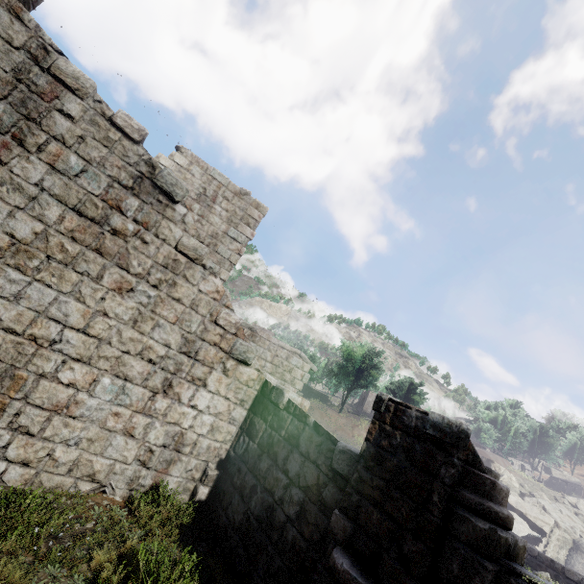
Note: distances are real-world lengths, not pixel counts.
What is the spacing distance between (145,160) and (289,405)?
616cm

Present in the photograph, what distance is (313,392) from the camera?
5977 cm

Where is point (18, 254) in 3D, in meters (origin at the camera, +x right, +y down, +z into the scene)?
(-4.81, -0.67, 5.38)

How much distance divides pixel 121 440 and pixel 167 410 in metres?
0.98

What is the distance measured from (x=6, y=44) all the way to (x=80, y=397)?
6.44 m

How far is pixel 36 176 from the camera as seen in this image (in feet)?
18.1

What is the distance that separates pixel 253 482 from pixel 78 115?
8.08 metres

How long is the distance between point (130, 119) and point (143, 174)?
3.70 feet

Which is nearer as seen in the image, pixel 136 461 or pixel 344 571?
pixel 344 571

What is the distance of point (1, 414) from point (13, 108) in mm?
5346

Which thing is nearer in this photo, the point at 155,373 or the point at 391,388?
the point at 155,373

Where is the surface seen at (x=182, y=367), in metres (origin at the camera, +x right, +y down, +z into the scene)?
(-2.47, 1.70, 6.98)

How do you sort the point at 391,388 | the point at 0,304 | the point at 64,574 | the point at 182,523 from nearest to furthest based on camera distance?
the point at 64,574
the point at 0,304
the point at 182,523
the point at 391,388

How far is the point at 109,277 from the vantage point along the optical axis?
242 inches

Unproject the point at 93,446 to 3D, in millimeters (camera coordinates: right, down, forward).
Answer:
(-3872, 3005, 6032)

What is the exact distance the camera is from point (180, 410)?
6.96 meters

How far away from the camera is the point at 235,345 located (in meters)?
7.62

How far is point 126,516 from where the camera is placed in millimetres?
5823

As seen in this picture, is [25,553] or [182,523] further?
[182,523]

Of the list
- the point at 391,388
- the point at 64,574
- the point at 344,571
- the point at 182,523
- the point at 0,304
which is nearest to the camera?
the point at 344,571

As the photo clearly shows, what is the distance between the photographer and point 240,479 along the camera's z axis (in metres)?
6.74

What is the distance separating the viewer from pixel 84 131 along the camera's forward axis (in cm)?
592

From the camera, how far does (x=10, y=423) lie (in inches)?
211
